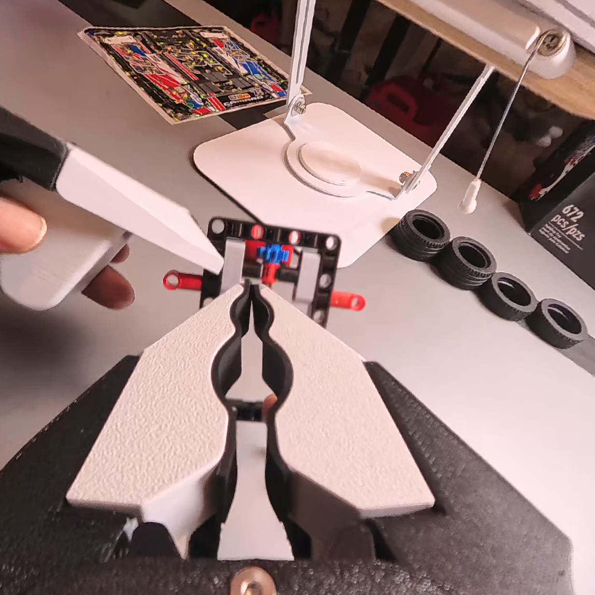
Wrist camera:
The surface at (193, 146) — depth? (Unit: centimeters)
34.3 centimetres
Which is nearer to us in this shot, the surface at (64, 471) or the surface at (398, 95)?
the surface at (64, 471)
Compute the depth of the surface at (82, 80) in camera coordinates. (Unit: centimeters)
34.6 centimetres
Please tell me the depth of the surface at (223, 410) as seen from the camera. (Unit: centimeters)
7.8 centimetres
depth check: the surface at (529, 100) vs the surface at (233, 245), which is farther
the surface at (529, 100)
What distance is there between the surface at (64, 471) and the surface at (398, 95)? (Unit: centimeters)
190.1 centimetres
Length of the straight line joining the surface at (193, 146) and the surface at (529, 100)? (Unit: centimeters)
287.6 centimetres
